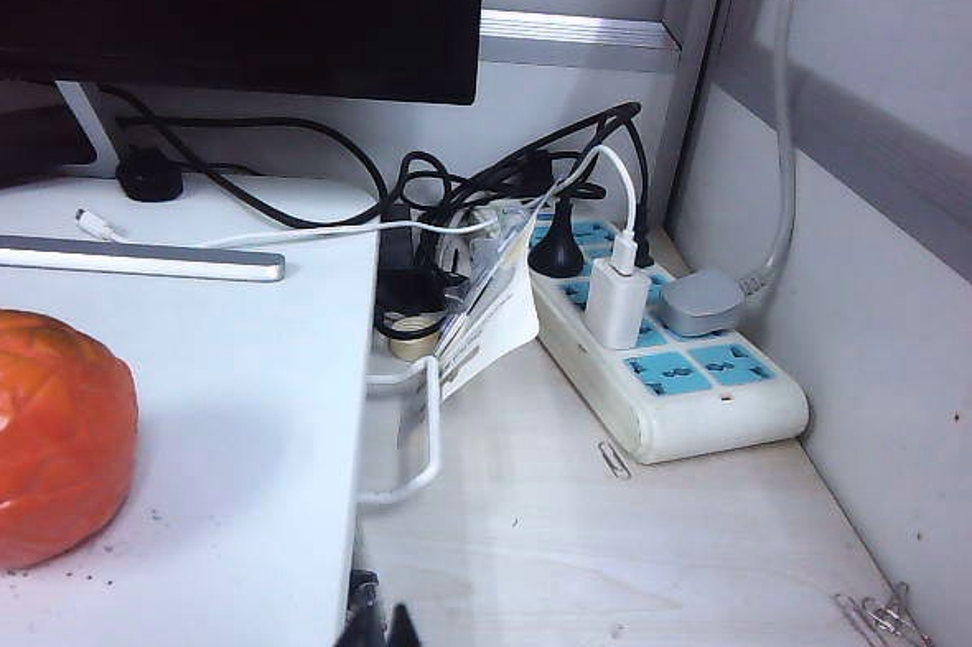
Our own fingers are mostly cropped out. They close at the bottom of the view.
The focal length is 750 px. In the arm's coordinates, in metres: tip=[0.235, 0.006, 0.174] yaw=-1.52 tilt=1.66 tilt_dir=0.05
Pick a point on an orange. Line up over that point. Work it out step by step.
Orange: pixel (17, 435)
Spot straight below the gripper: below the picture
Gap right in the picture ~ -0.106 m
Gap up in the picture ~ 0.096 m
Picture right, in the arm's axes = (cos(yaw), sin(yaw)) = (cos(-1.52), sin(-1.52)) = (0.051, -0.999)
Picture up, in the arm's axes = (-sin(yaw), cos(yaw)) = (0.999, 0.051)
Move = gap right * picture right + gap up * picture up = -0.106 * (0.051, -0.999) + 0.096 * (0.999, 0.051) = (0.090, 0.111) m
Goal = tip + move = (0.235, 0.006) + (0.090, 0.111) = (0.325, 0.117) m
Distance to move = sqrt(0.090**2 + 0.111**2) = 0.143 m
Lined up to begin with (within 0.02 m)? 0.143 >= 0.02, so no
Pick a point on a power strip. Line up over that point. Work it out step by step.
Power strip: pixel (659, 348)
Spot straight below the gripper: below the picture
Gap right in the picture ~ 0.123 m
Gap up in the picture ~ 0.297 m
Picture right, in the arm's axes = (cos(yaw), sin(yaw)) = (cos(-1.52), sin(-1.52)) = (0.051, -0.999)
Picture up, in the arm's axes = (-sin(yaw), cos(yaw)) = (0.999, 0.051)
Move = gap right * picture right + gap up * picture up = 0.123 * (0.051, -0.999) + 0.297 * (0.999, 0.051) = (0.303, -0.108) m
Goal = tip + move = (0.235, 0.006) + (0.303, -0.108) = (0.538, -0.102) m
Distance to move = sqrt(0.303**2 + (-0.108)**2) = 0.322 m
Lined up to begin with (within 0.02 m)? 0.322 >= 0.02, so no
